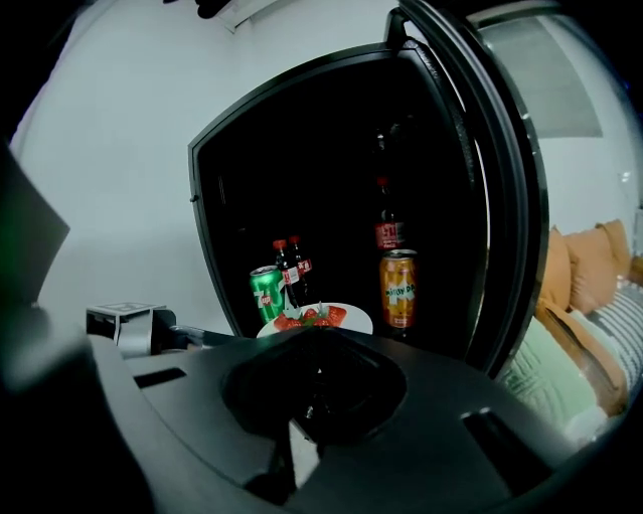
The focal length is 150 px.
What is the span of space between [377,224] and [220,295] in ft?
0.98

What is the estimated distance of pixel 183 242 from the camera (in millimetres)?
414

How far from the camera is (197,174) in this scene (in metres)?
0.19

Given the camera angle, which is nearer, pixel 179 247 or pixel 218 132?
pixel 218 132

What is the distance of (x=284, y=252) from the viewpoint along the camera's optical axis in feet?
1.04

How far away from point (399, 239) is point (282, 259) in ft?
0.75

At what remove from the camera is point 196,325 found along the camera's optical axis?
431 mm

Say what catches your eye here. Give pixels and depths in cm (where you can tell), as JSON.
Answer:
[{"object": "fridge", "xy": [301, 170]}, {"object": "orange can", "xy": [398, 290], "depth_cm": 19.0}]

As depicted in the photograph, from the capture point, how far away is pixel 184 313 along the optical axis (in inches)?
15.73

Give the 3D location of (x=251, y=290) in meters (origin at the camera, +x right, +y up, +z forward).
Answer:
(-0.130, -0.062, 0.264)

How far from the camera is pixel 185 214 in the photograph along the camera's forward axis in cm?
41.7

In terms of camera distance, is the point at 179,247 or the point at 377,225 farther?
the point at 179,247

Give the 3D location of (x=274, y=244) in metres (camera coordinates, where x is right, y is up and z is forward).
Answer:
(-0.099, 0.025, 0.310)

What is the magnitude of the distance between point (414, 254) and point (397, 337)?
131 mm

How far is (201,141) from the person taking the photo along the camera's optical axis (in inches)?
6.65

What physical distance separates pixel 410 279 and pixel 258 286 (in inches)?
9.22

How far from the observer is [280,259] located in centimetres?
31.2
